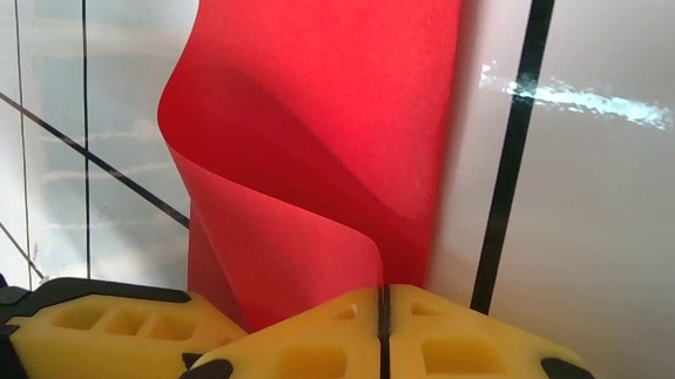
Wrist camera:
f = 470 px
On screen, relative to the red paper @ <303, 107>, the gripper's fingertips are lower.
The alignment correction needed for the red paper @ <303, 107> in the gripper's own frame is 2.0 cm left and 2.8 cm up.
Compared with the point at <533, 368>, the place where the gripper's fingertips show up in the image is higher.
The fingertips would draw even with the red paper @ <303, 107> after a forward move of 4.0 cm.
